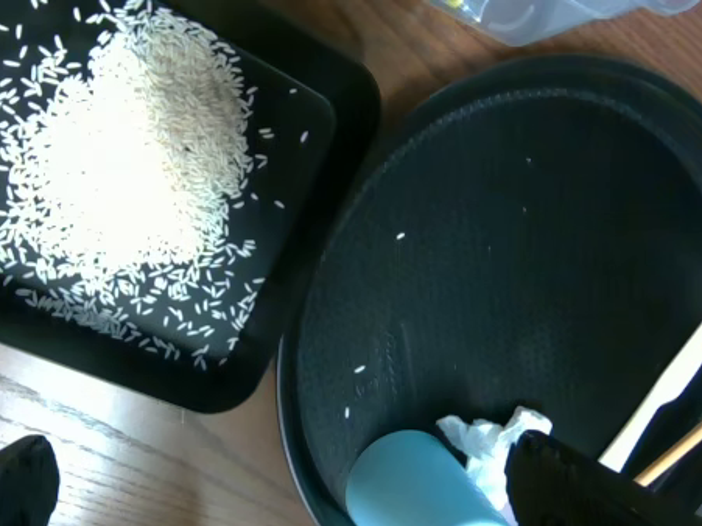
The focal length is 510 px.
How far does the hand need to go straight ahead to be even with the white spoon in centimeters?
About 22.5 centimeters along the axis.
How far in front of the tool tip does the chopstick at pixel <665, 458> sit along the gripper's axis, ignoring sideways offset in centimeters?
Approx. 19.5 centimeters.
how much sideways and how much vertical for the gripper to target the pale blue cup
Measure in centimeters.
Jog 6.8 centimeters right and 13.4 centimeters down.
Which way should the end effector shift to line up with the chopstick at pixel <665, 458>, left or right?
I'm going with right.
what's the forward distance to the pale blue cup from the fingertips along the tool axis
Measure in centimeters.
About 9.7 centimeters, forward only.
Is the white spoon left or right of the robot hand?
Going by the photo, right.
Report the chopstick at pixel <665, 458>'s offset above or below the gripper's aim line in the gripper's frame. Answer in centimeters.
Move 19.9 centimeters down.
